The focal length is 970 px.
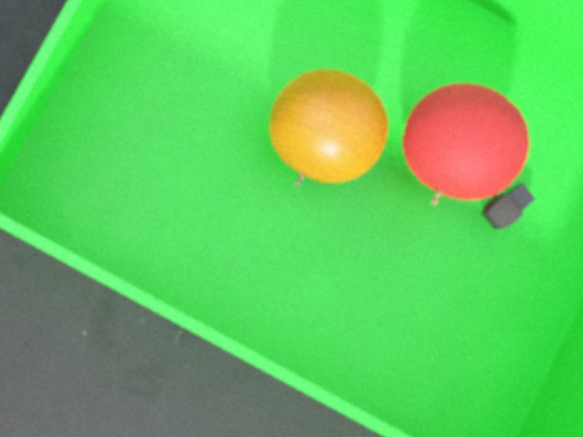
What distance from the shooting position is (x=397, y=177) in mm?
685

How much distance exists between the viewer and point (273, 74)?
0.67 metres

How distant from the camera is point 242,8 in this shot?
0.67 m

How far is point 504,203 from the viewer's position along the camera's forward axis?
68.5cm

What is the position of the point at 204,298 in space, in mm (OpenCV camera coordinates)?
(-58, 54, 651)

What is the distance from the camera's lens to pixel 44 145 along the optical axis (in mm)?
631

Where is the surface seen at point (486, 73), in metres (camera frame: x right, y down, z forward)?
(0.134, -0.102, 0.703)

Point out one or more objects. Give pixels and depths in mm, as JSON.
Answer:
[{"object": "plug", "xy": [508, 206], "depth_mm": 686}]

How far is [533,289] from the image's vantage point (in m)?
0.70

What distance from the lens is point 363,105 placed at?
606mm

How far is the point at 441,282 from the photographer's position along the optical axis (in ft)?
2.26
